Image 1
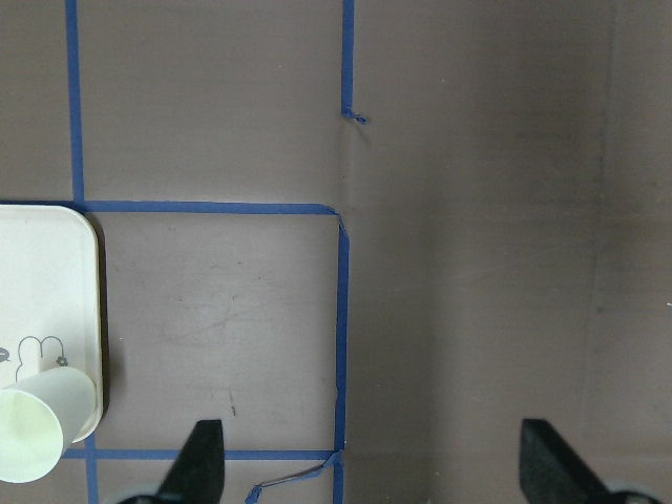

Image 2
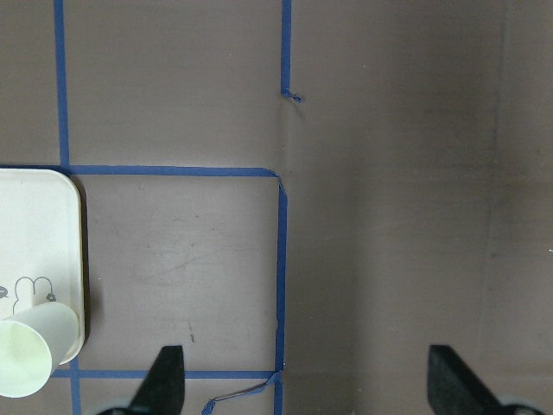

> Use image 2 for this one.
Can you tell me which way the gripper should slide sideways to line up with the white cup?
left
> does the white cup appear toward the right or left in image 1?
left
